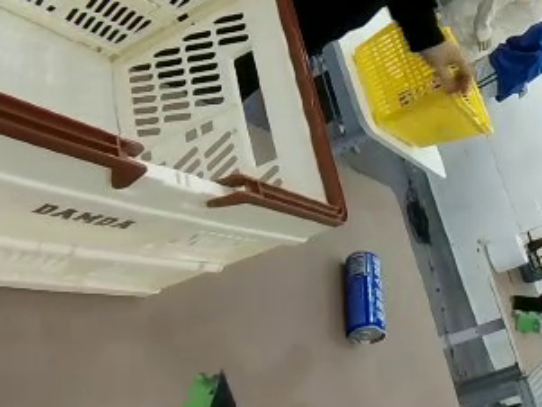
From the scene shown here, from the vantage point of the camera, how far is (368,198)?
1.167 metres

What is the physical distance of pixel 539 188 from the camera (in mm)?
4299

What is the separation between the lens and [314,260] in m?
0.899

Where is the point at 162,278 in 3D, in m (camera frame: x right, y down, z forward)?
(-0.090, 0.062, 0.536)

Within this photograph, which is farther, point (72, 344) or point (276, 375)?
point (276, 375)

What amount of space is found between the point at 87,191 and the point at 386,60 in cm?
119.0

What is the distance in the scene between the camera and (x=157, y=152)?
598 millimetres

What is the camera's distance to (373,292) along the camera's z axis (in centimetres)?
91.7

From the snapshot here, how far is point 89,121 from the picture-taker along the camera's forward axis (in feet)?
1.930

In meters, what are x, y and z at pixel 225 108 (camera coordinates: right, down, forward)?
(-0.040, -0.082, 0.565)

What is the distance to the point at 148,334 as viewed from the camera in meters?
0.567

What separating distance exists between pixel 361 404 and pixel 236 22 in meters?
0.542

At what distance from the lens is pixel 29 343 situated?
45.3cm

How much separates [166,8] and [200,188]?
0.294 meters

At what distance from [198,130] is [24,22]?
0.188 metres

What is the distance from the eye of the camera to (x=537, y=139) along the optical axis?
14.179 feet

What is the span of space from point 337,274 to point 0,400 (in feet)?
1.980

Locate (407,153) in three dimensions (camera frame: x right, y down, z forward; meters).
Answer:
(0.314, -0.113, 1.476)

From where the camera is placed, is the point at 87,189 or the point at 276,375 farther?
the point at 276,375

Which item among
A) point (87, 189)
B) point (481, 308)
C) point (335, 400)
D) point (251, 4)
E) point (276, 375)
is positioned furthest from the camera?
point (481, 308)

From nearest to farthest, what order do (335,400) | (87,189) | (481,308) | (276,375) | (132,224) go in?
(87,189) → (132,224) → (276,375) → (335,400) → (481,308)

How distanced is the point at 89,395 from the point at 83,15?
0.330 metres
